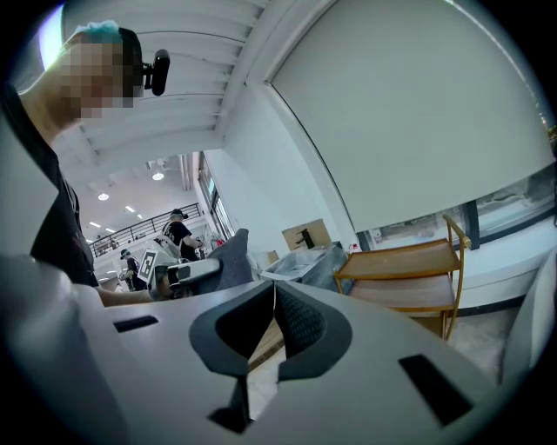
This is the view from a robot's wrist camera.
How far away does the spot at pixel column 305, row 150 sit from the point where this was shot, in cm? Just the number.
103.0
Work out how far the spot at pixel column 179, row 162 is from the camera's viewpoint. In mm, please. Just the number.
5146
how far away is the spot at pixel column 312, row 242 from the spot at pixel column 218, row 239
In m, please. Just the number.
4.956
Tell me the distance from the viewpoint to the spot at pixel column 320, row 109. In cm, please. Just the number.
90.0
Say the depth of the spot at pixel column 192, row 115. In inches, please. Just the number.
56.0
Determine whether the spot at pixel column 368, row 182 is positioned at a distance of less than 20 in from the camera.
Nope.
